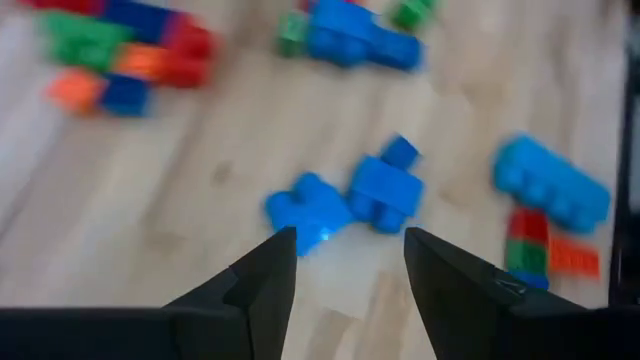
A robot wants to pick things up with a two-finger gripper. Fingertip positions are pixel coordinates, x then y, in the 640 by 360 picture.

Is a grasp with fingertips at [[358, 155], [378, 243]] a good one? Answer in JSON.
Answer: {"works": true}

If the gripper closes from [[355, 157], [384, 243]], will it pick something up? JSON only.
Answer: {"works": true}

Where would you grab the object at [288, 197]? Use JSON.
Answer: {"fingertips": [[329, 169], [339, 251]]}

